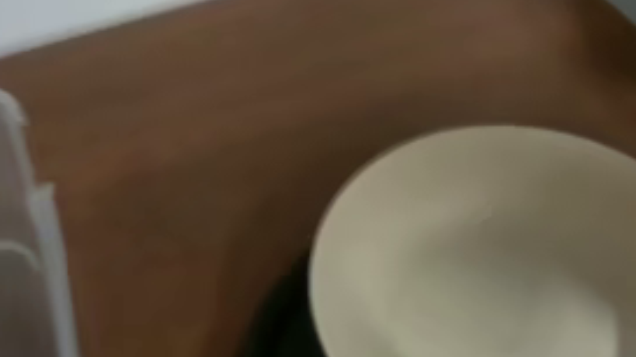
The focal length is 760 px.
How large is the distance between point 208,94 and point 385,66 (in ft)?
0.403

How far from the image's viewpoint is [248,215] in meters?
0.450

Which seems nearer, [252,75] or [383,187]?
[383,187]

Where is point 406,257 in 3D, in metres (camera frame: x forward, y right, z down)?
(0.422, 0.047, 0.044)

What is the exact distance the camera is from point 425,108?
51.1 cm

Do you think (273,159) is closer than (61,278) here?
No

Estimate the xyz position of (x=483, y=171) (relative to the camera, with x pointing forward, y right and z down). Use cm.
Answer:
(43.3, 8.9, -0.3)

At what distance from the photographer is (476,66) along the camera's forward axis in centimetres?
53.9

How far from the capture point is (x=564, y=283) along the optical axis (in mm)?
422

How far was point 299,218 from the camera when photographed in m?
0.450

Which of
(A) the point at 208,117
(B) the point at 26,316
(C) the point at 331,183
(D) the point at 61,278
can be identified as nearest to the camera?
(D) the point at 61,278

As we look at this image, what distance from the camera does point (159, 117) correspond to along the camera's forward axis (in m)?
0.500

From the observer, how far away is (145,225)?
1.455ft

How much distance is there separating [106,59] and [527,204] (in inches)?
11.84

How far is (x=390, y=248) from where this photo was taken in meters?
0.416

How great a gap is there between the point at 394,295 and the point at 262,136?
0.469 feet

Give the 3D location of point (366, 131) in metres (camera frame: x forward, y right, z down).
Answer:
(0.497, 0.029, -0.029)

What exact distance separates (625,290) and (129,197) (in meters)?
0.284

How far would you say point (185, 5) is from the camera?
573 mm

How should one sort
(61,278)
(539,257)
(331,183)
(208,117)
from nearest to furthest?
(61,278) → (539,257) → (331,183) → (208,117)

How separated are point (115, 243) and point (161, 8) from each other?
215 mm

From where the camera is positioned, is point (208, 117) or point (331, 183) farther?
point (208, 117)

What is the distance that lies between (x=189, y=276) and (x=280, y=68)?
0.177m
